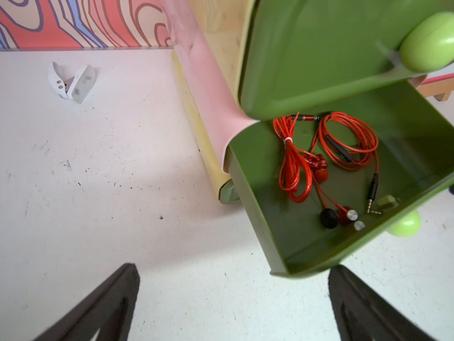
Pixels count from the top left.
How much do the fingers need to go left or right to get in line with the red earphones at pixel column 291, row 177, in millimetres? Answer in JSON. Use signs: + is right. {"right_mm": 46}
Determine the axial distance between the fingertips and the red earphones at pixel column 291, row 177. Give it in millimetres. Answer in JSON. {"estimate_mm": 80}
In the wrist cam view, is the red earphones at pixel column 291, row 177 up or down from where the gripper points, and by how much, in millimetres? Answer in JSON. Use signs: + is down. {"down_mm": -7}
